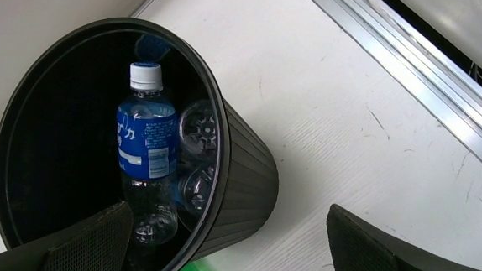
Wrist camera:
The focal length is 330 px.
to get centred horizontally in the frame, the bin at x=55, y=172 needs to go right.
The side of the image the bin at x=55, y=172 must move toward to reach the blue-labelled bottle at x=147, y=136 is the right.
